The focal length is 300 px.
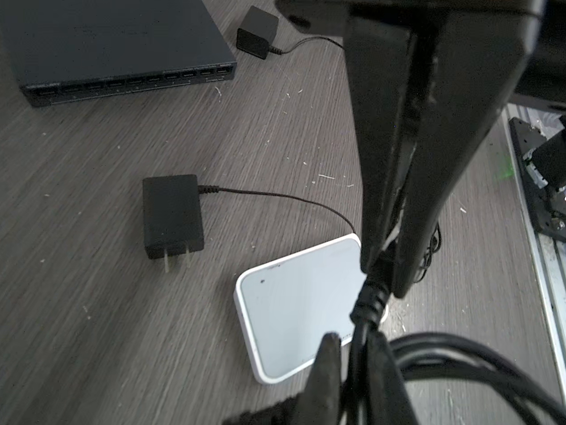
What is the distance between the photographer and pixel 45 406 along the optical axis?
20.4 centimetres

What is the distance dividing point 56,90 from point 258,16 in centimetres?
20.3

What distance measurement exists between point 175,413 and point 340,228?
0.166m

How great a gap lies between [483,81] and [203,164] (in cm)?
25.1

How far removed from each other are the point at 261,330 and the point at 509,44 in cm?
20.0

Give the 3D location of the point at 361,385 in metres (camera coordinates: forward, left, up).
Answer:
(0.082, -0.022, -0.043)

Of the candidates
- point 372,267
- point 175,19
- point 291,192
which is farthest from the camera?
point 175,19

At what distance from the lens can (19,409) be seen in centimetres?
20.2

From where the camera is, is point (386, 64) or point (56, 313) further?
point (56, 313)

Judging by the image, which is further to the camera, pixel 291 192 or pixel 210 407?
pixel 291 192

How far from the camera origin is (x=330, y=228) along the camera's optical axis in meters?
0.279

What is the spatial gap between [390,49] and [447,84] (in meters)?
0.017

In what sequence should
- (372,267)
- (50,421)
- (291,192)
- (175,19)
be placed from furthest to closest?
(175,19)
(291,192)
(50,421)
(372,267)

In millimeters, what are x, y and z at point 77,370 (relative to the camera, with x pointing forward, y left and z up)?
(212, 111, -82)

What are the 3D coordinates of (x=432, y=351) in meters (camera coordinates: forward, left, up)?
(0.110, -0.057, -0.049)

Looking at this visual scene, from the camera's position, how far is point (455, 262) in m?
0.290

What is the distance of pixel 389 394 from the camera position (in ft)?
0.224

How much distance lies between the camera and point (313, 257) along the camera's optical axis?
0.789 ft

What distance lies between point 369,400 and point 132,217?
223 millimetres

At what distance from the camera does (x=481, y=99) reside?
0.059 metres

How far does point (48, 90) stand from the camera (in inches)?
10.52

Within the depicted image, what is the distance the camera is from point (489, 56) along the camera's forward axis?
0.055 m
